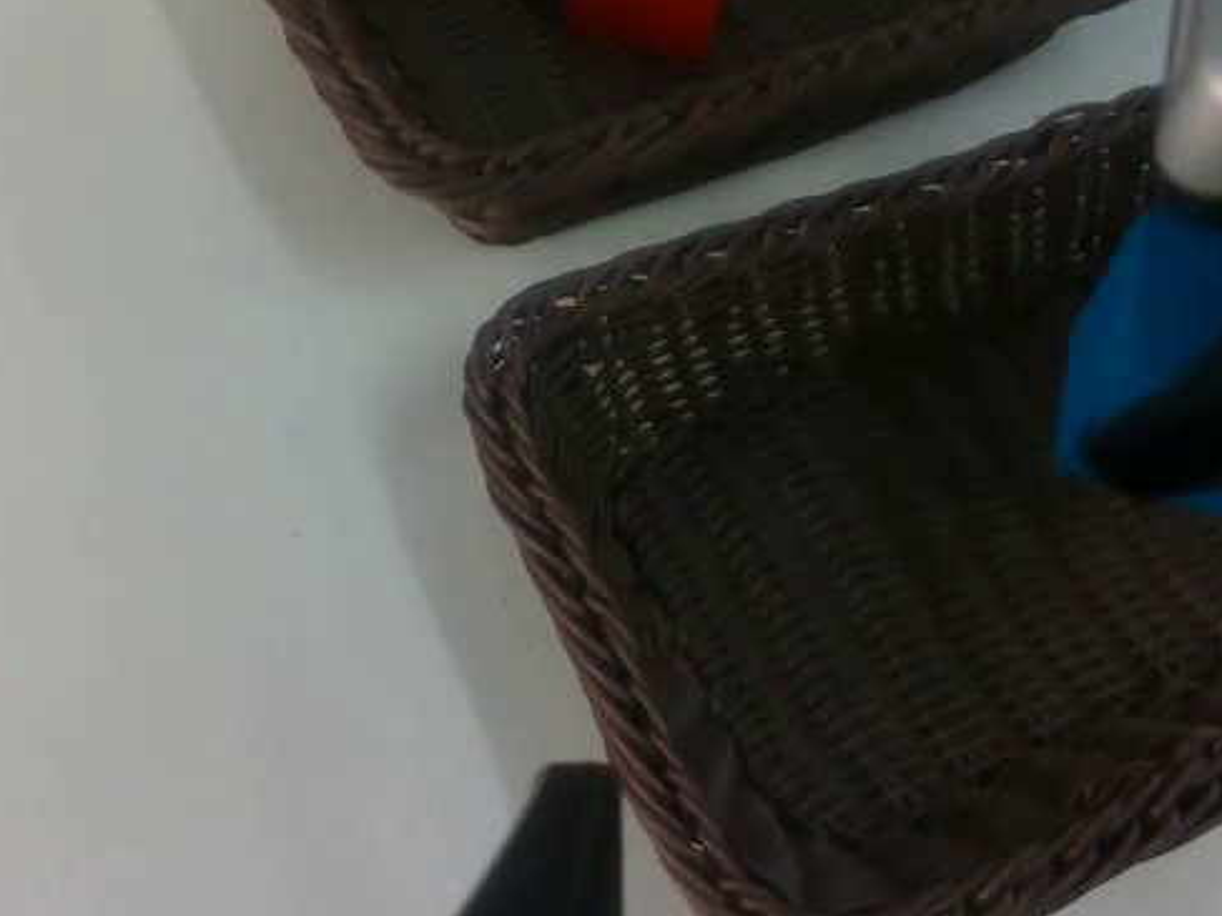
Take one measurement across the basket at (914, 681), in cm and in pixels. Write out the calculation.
Actual span ~ 19.3 cm
Opposite edges: (805, 200), (1111, 877)
Apparent span = sqrt((1111 - 805)**2 + (877 - 200)**2) = 743 px
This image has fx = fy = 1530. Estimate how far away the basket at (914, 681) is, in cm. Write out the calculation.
Depth = focal length * actual span / apparent span = 1530 * 19.3 / 743 = 39.7 cm
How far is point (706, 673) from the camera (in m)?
0.414
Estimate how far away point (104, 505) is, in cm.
43.3
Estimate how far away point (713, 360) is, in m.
0.442
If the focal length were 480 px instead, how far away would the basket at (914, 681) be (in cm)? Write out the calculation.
Depth = focal length * actual span / apparent span = 480 * 19.3 / 743 = 12.5 cm
